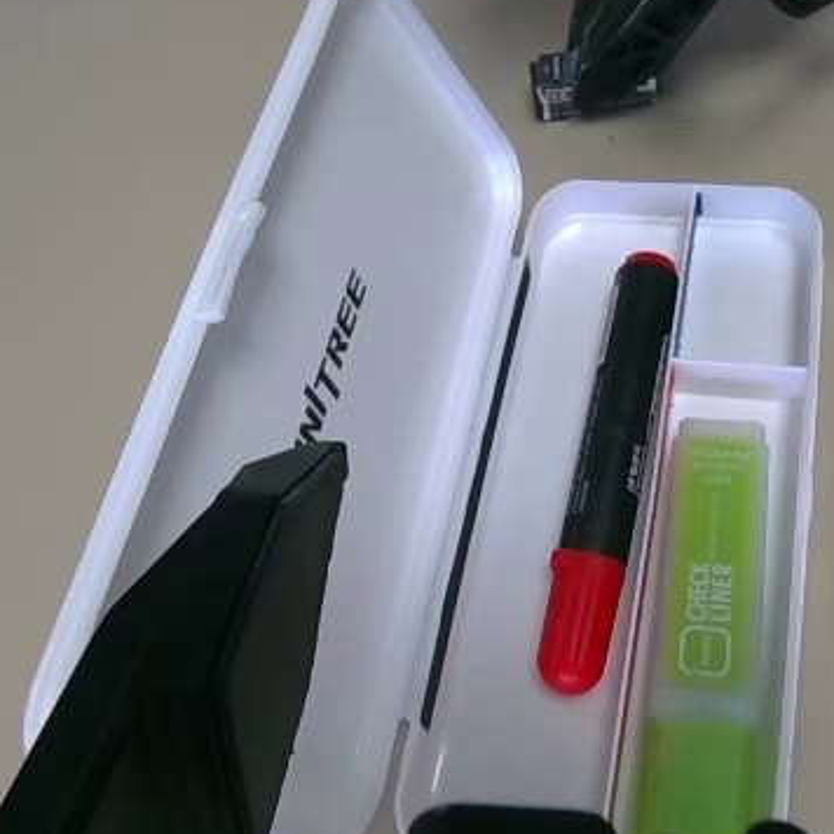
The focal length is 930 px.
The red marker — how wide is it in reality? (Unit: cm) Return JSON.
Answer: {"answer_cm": 1.7}
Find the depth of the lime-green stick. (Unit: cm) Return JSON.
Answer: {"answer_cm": 21.7}
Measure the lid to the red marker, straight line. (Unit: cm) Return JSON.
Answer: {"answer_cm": 8.3}
